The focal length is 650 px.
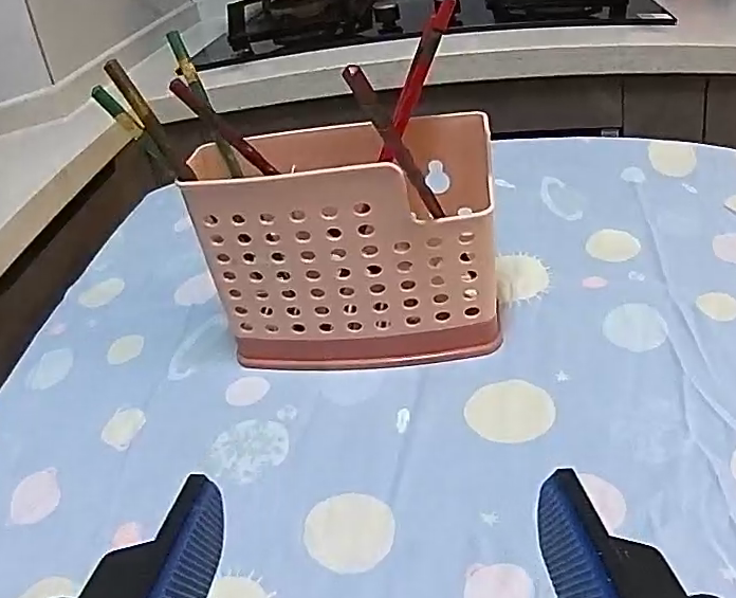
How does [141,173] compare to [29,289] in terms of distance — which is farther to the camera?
[141,173]

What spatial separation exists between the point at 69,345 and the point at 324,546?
309 millimetres

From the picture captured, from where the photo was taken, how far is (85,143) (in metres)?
0.781

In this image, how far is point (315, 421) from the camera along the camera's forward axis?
15.84 inches

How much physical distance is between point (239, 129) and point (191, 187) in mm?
559

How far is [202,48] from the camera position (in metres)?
1.049

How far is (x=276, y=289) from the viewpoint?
1.353ft

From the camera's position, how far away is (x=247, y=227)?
0.385 m

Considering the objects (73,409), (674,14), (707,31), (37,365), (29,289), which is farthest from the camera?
(674,14)

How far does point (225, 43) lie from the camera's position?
40.83 inches

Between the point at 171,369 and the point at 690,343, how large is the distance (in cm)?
36.4

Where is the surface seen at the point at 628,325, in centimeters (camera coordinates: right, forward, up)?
(17.7, 42.2, -1.7)

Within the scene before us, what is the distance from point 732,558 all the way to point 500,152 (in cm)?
43.8

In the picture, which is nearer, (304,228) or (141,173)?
(304,228)

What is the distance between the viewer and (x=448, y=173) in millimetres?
410

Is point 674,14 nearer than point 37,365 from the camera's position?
No

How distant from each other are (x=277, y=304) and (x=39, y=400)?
0.215 m

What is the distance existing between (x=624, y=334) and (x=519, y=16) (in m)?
0.648

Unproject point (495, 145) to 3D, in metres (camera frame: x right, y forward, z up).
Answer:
(0.123, 0.618, 0.149)

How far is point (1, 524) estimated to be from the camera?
36.6 centimetres

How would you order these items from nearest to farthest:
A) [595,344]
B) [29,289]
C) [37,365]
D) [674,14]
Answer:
[595,344], [37,365], [29,289], [674,14]

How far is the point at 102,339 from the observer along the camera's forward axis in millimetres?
511

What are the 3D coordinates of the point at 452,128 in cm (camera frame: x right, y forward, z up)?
(5.2, 39.5, 10.5)
